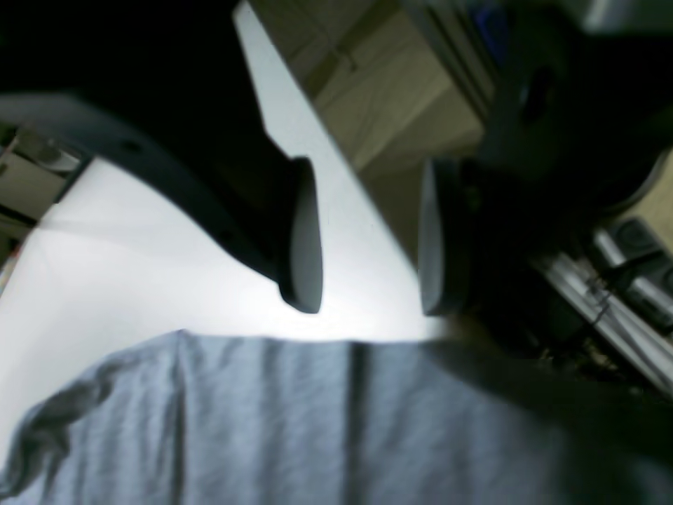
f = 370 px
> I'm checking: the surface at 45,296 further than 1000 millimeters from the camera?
nope
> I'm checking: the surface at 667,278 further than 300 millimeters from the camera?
yep
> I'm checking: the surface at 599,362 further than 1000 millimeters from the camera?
nope
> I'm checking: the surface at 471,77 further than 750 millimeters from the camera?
nope
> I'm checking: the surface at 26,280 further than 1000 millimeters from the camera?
nope
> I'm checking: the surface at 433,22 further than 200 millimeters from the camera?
yep
